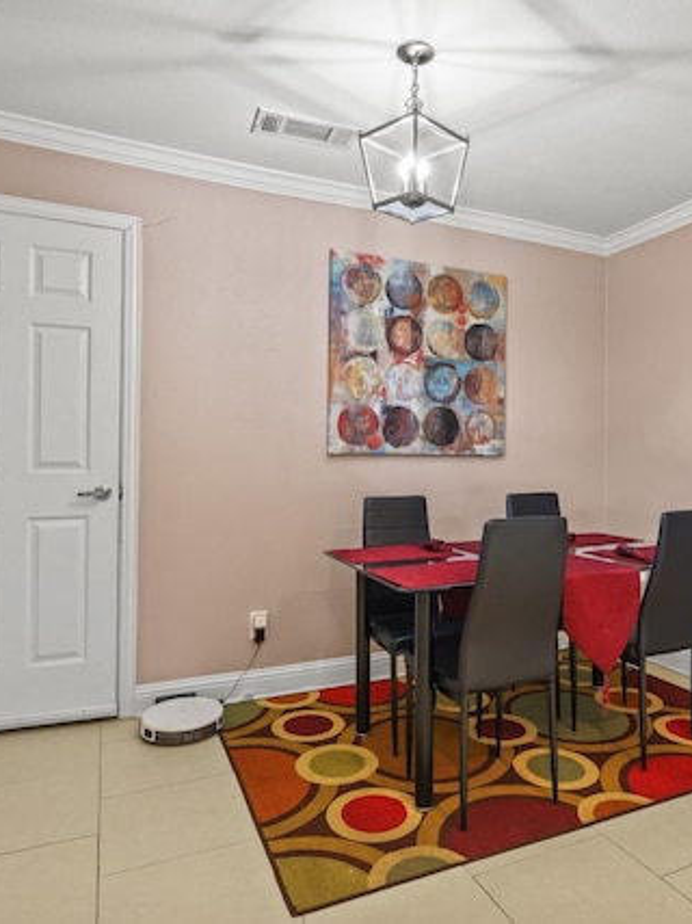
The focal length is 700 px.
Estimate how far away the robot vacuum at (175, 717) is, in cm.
291.8
